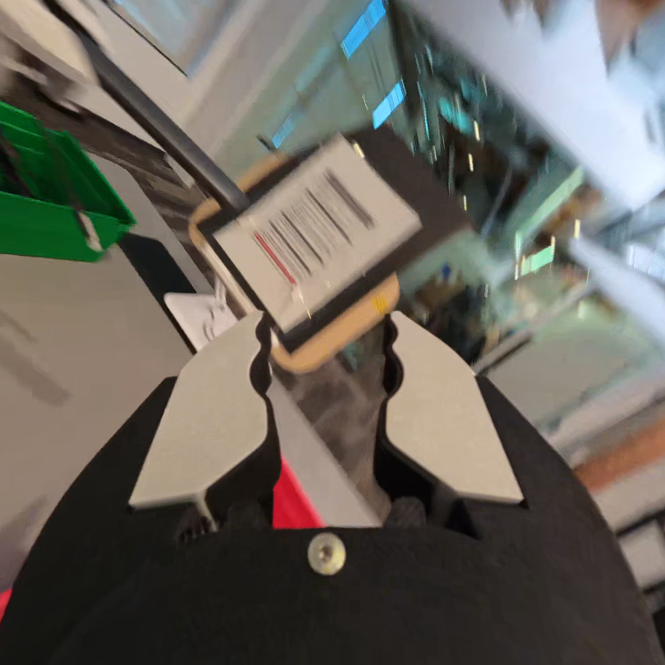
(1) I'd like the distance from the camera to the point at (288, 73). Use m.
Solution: I'd estimate 3.10 meters.
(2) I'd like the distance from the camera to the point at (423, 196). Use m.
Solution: I'd estimate 0.58 meters.
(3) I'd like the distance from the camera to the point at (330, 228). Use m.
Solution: I'd estimate 0.53 meters.
